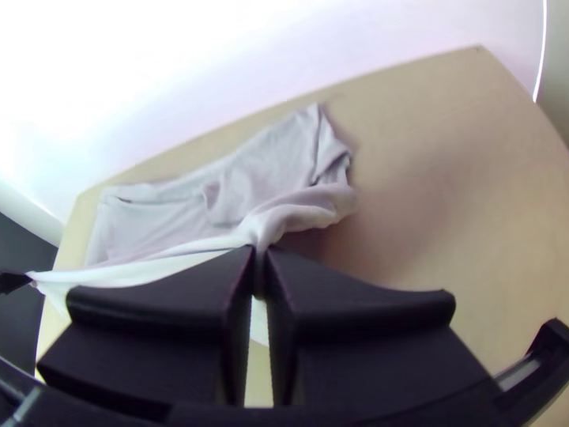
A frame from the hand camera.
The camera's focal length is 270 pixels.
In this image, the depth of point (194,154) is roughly 519mm.
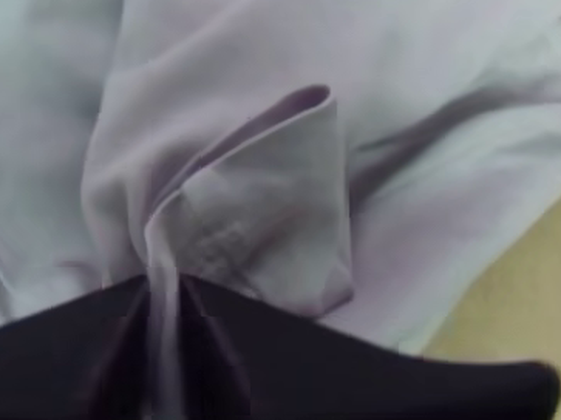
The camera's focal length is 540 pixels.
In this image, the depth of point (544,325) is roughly 261mm.
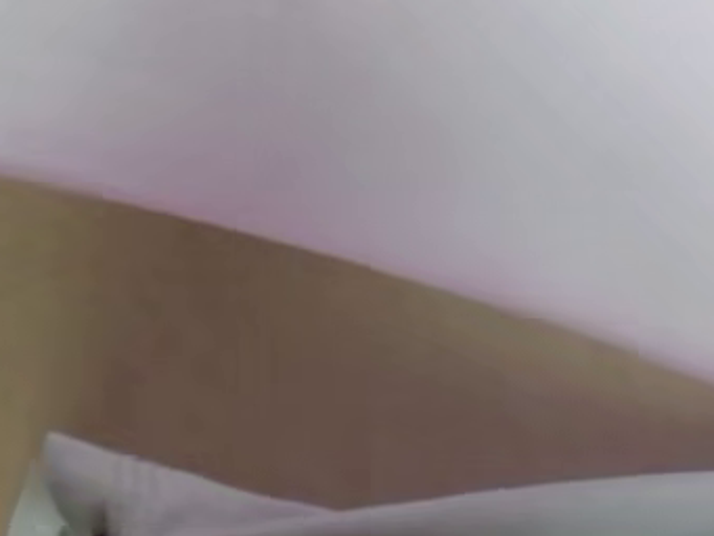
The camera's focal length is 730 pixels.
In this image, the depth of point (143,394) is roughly 201mm.
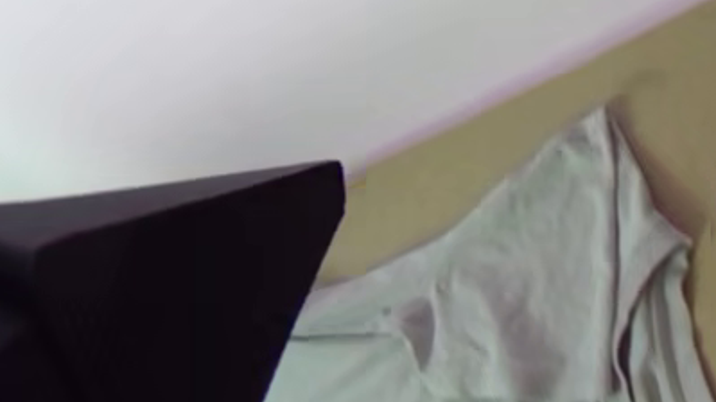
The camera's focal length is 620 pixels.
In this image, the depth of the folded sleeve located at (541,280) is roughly 429mm.
